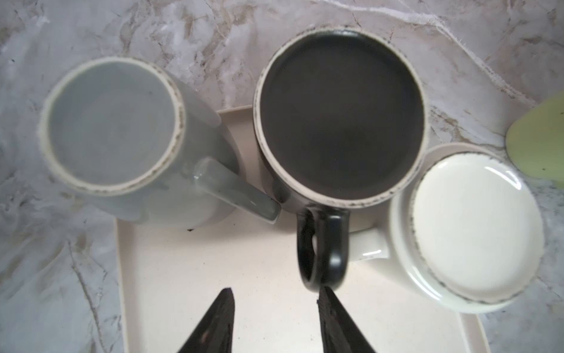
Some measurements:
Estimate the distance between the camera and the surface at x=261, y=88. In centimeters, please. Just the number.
8.7
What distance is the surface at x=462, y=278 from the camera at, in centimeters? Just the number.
9.0
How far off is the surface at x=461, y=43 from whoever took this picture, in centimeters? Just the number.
21.8
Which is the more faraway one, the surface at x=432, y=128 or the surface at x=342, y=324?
surface at x=432, y=128
